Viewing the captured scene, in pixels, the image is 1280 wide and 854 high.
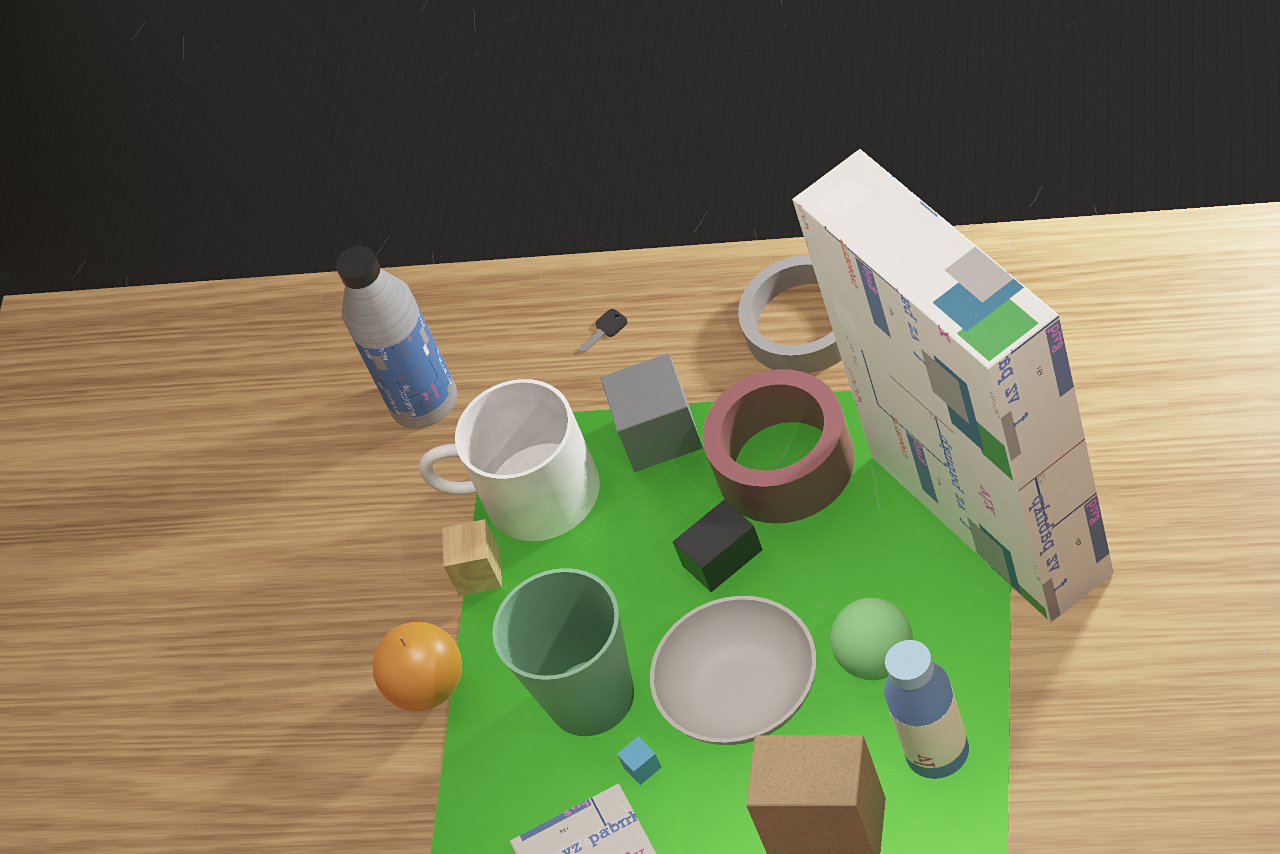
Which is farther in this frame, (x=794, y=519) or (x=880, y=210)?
(x=794, y=519)

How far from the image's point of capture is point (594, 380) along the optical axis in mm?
2406

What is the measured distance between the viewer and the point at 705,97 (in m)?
3.835

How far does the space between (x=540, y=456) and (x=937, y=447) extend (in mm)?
355

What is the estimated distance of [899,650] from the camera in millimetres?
2061

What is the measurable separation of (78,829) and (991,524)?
2.271ft

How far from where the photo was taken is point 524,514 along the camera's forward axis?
90.63 inches

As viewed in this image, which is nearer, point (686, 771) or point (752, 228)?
point (686, 771)

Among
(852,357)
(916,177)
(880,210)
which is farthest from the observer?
(916,177)

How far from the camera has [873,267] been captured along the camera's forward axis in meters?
2.017

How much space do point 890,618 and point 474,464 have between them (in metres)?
0.355

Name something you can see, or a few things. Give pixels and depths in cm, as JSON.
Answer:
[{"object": "mug", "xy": [521, 460], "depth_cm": 237.1}, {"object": "box", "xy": [815, 795], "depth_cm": 205.0}]

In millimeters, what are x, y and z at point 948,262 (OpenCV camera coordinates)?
(196, -104, 2005)

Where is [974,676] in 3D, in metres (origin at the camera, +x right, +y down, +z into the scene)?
(0.230, 0.172, 2.175)

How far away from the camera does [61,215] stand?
397.6cm

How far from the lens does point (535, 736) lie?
223.1 cm

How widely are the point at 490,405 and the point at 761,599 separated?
0.263 m

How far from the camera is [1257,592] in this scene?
7.095 feet
